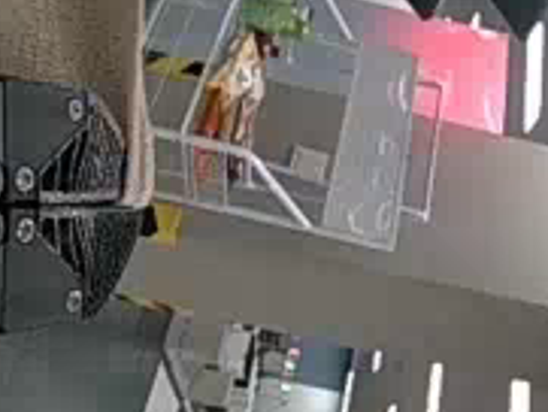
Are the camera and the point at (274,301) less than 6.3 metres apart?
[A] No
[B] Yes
B
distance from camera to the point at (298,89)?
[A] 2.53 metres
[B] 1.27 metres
A
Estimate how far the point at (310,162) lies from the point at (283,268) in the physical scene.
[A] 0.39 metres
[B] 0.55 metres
A
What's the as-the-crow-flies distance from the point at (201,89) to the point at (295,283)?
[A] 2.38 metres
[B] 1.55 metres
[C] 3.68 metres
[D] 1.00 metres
D
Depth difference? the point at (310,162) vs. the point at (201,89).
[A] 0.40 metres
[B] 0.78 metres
B
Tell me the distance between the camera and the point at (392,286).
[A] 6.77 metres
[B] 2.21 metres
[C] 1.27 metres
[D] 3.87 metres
B
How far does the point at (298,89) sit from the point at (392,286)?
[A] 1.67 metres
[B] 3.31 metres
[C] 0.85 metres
C
